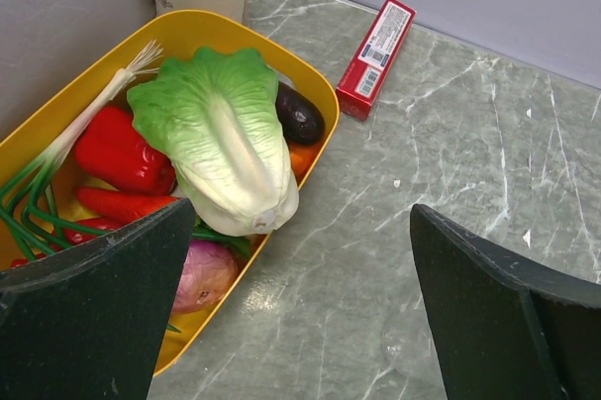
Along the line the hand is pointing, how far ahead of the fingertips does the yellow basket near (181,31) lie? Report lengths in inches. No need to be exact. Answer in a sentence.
Along where the gripper points, the separation between its tips and the yellow basket near (181,31) is 11 in.
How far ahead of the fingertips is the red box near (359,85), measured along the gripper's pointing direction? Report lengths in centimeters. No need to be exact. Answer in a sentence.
Measured along the approach axis, the fingertips are short of the red box near (359,85) by 30 cm.
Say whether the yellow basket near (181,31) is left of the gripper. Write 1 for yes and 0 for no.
1
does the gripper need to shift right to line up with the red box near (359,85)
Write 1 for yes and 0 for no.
1
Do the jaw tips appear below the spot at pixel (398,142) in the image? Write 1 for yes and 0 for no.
1.
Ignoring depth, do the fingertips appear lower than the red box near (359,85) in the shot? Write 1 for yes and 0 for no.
1.
